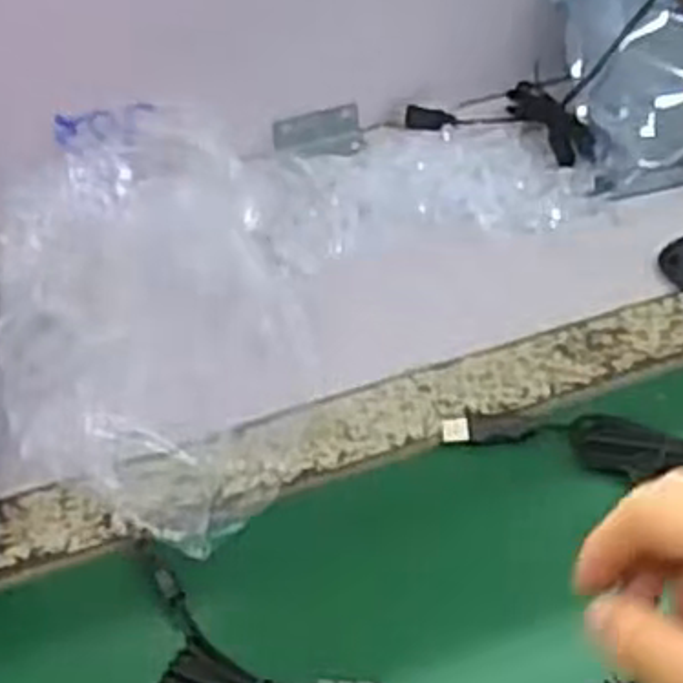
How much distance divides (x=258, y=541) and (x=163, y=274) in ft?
0.619

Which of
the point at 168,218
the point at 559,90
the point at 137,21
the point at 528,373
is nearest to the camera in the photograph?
the point at 528,373

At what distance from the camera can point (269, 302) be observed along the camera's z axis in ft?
2.233

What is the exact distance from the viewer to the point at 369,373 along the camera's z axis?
64.6 cm

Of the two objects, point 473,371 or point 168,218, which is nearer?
point 473,371

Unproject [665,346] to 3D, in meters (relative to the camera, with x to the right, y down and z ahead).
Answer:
(0.174, 0.003, 0.648)

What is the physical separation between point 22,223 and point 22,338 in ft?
0.236

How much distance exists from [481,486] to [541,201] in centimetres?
23.4

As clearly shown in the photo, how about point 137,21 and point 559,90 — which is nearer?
point 559,90

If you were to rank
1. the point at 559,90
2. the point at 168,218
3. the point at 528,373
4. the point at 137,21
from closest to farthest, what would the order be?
the point at 528,373 → the point at 168,218 → the point at 559,90 → the point at 137,21

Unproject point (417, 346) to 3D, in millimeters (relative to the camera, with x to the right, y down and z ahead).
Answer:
(41, 3, 660)

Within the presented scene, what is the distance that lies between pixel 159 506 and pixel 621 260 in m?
0.308

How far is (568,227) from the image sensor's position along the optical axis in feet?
2.428

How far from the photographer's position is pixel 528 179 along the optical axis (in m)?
0.769

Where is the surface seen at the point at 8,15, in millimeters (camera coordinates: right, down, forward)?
(-231, -226, 853)

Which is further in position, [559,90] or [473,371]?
[559,90]

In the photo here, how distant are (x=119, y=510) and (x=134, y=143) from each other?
277mm

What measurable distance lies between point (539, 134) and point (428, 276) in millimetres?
163

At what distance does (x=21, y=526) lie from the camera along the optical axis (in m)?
0.575

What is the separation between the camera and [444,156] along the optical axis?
0.787 meters

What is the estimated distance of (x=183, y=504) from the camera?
580 millimetres

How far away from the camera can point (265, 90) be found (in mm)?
1003

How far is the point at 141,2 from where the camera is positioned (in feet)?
3.026
